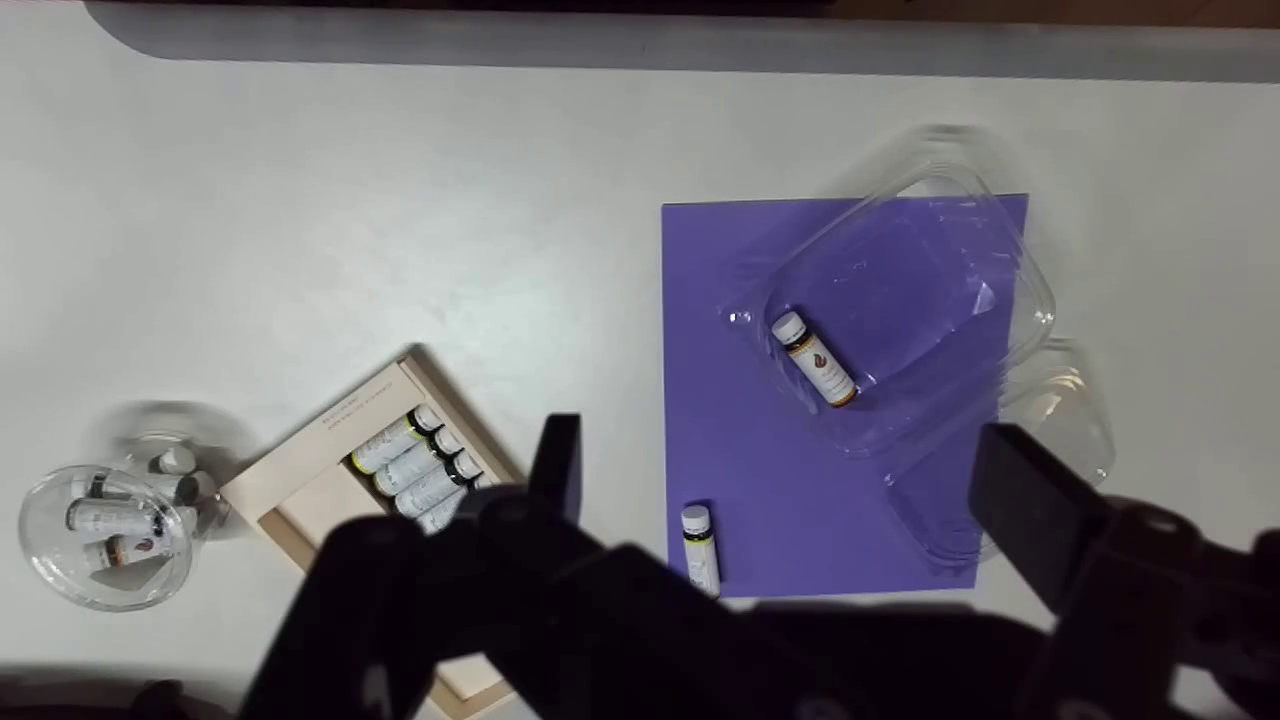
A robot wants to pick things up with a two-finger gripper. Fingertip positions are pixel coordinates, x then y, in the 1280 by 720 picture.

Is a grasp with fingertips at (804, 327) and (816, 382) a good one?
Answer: No

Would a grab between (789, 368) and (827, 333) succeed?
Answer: Yes

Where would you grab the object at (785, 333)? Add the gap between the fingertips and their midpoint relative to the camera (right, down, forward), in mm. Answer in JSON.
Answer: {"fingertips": [[786, 374], [834, 336]], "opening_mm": 45, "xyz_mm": [125, -6, 551]}

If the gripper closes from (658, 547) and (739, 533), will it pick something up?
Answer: Yes

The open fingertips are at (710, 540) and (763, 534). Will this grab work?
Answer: No

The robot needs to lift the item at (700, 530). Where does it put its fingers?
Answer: [[671, 540], [724, 531]]

